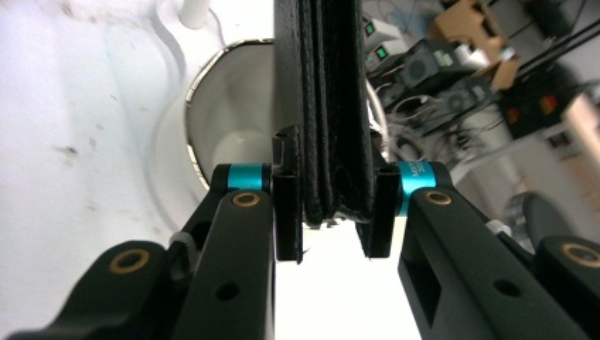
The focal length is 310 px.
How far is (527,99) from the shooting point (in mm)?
2236

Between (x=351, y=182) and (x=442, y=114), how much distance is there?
1.610m

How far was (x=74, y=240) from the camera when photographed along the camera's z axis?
0.594 feet

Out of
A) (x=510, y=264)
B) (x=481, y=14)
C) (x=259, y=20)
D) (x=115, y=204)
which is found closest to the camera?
(x=510, y=264)

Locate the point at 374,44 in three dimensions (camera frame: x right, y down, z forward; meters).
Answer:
(0.390, -0.652, 1.585)

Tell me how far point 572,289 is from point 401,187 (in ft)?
0.139

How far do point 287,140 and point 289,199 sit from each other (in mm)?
23

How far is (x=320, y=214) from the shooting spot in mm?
83

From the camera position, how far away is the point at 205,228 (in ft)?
0.261

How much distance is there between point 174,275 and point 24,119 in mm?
202

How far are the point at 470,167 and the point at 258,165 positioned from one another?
1.777 m

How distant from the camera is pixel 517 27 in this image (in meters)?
2.378

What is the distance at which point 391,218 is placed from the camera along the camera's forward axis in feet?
0.293

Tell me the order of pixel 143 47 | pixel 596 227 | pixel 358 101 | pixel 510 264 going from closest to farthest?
pixel 510 264, pixel 358 101, pixel 143 47, pixel 596 227

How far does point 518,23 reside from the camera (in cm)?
236.4

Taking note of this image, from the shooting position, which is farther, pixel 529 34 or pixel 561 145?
pixel 529 34

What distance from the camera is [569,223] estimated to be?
893 millimetres

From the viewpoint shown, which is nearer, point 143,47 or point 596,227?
point 143,47

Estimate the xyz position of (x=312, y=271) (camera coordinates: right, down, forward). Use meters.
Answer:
(0.011, 0.085, 0.258)

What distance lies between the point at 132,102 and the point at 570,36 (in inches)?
112.11

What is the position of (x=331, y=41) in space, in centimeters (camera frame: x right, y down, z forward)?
(0.9, -3.5, 8.4)

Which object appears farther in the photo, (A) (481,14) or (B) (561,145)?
(A) (481,14)

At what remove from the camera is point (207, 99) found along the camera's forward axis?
198 mm
